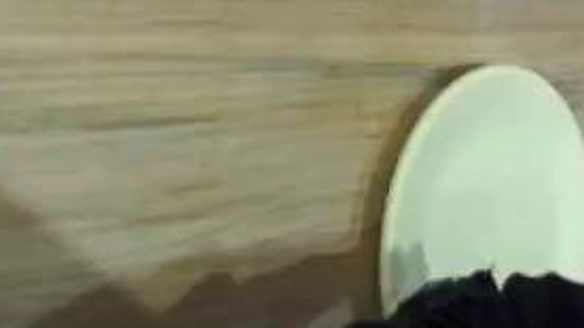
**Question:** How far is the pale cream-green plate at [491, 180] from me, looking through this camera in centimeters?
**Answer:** 25.1

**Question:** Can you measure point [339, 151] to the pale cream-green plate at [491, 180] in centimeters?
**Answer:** 6.8

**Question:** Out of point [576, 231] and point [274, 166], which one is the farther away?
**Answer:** point [576, 231]

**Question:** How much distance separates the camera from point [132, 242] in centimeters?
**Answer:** 16.9

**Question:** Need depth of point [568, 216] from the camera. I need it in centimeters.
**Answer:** 27.9

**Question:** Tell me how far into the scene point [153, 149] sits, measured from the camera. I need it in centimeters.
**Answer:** 17.2

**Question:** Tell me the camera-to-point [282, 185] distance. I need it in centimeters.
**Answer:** 19.6

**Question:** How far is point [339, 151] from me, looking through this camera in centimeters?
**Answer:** 20.9

